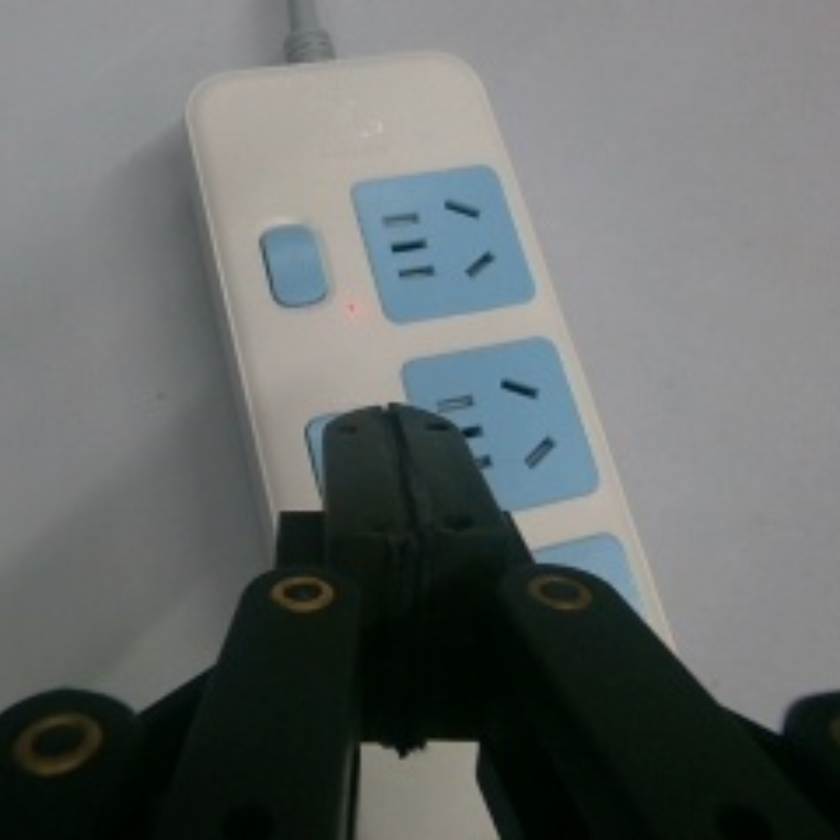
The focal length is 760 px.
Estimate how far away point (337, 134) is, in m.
0.166
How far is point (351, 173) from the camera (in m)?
0.164
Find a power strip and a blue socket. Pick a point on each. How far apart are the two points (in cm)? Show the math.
Power strip: at (344, 120), depth ≈ 16.8 cm
Blue socket: at (509, 411), depth ≈ 15.3 cm
Gap in the image plane ≈ 7.2 cm
Depth gap = 16.8 - 15.3 = 1.5 cm
Total distance = sqrt(gap in the image plane^2 + depth gap^2) = sqrt(7.2^2 + 1.5^2) = 7.4 cm
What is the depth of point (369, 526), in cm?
7.7
